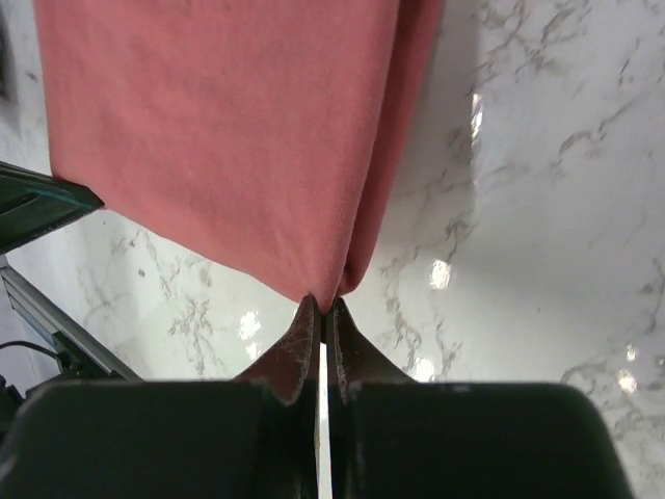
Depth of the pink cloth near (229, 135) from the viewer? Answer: Close to 18.2 centimetres.
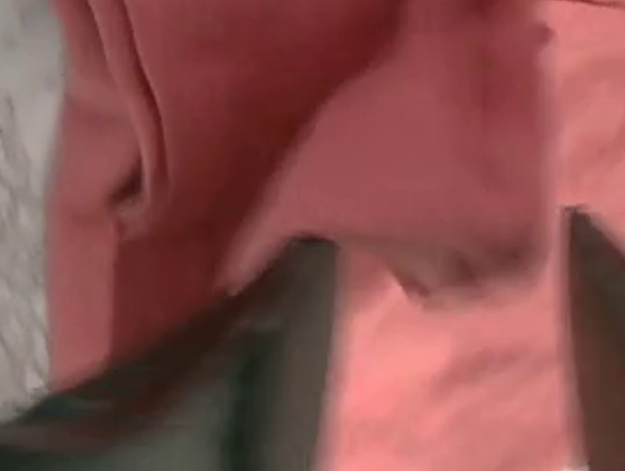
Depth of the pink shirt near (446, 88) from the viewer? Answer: Close to 20.1 centimetres.
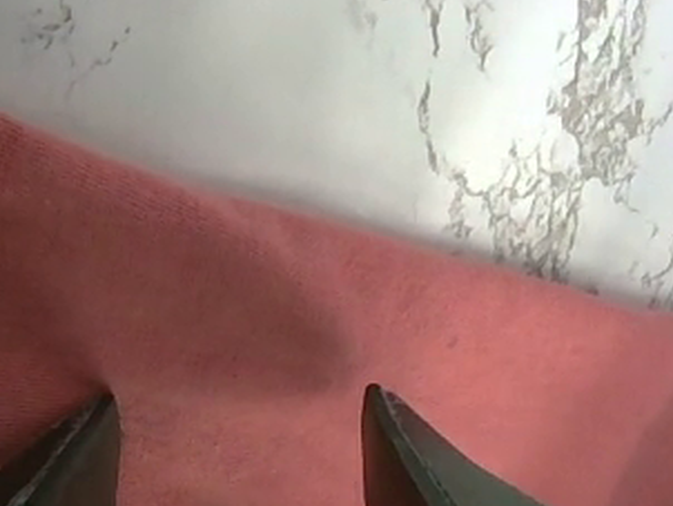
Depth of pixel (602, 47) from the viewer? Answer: Close to 18.9 centimetres.
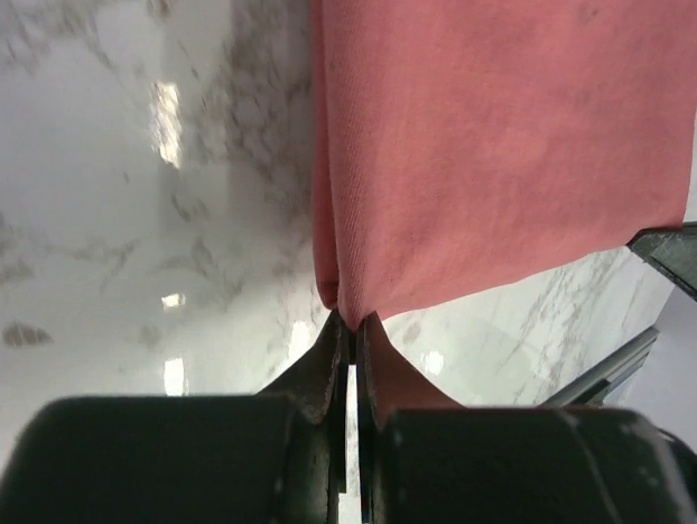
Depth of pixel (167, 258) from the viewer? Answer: Close to 12.9 centimetres.
